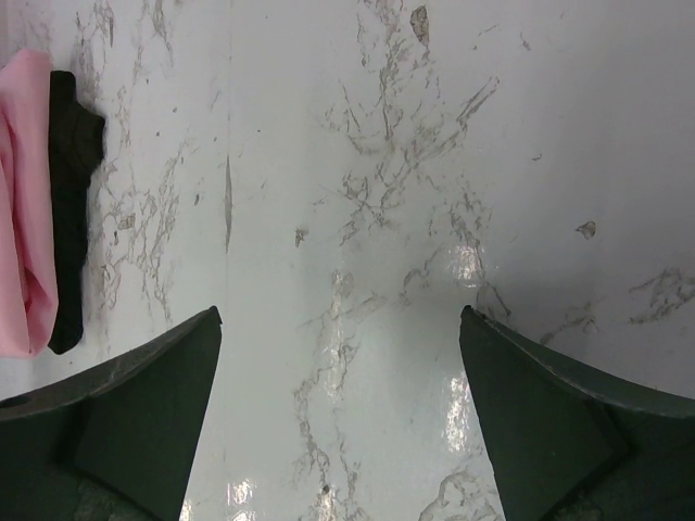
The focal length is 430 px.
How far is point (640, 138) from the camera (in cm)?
12.0
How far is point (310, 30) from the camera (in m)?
0.190
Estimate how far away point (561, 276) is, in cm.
13.4
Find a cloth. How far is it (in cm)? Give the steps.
Position in the image: (27, 268)
Edge pixels: (28, 50), (28, 356)
Span in the image = 356 − 50 = 306 px
Physical span ≈ 21.8 cm
Depth = focal length × physical span / span in the image = 430 × 21.8 / 306 = 30.6 cm
